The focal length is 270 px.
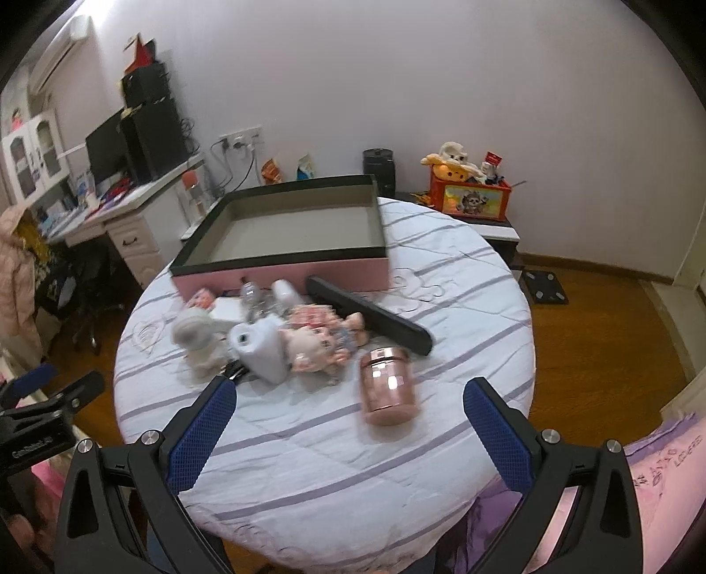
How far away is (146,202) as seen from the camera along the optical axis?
2.768 feet

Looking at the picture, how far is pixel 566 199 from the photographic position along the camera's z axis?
41.18 inches

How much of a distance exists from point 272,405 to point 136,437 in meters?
0.169

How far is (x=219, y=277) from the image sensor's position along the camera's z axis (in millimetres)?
307

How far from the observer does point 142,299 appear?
1.148 feet

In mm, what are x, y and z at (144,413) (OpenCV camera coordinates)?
(-222, 121, 217)

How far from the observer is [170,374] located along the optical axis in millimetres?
253

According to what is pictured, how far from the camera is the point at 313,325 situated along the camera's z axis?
243 mm

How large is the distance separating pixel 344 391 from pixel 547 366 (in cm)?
113.6

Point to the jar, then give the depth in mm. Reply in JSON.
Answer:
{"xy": [388, 387], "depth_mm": 192}

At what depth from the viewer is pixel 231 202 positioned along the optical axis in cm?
46.6

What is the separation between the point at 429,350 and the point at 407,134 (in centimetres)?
112.2

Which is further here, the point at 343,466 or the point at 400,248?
the point at 400,248

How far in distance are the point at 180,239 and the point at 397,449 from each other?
4.187 ft

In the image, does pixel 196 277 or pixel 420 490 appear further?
pixel 196 277

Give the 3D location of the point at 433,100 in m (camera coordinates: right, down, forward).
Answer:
(0.363, -0.858, 0.879)

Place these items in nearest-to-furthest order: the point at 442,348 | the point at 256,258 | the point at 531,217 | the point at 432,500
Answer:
the point at 432,500, the point at 442,348, the point at 256,258, the point at 531,217

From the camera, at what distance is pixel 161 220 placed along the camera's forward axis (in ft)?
3.066
